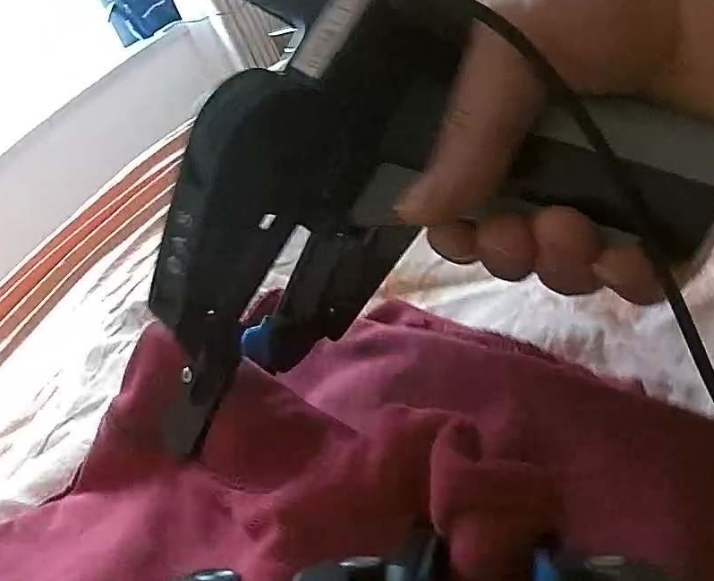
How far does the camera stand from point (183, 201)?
0.173m

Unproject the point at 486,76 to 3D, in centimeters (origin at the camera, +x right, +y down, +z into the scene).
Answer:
(2.9, -5.1, 15.4)

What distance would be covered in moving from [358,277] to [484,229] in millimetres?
52

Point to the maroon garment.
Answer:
(334,494)

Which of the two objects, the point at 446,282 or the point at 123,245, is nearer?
the point at 446,282

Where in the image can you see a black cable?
[709,378]

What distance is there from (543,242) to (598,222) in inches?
0.59

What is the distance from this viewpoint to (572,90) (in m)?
0.151

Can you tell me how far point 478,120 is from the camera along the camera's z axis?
0.512 ft

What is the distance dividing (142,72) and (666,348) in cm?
251.8

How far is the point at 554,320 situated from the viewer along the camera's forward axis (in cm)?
26.6

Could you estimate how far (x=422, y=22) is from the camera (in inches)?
6.19

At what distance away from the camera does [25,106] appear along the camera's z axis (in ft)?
7.963

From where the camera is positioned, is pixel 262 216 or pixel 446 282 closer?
pixel 262 216

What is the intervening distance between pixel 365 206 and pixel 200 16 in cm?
264.4

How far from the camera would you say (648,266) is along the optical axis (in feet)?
0.527

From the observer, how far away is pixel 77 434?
14.06 inches

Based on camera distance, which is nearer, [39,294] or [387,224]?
[387,224]

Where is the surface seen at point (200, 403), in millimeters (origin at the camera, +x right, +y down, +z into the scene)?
(-52, 35, 216)
